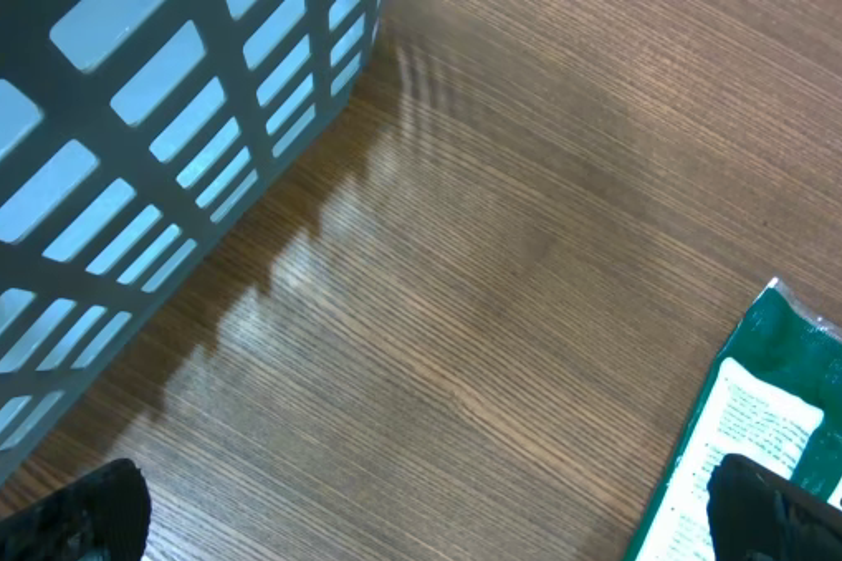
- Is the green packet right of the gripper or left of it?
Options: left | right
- right
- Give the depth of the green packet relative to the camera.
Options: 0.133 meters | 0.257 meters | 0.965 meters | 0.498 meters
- 0.257 meters
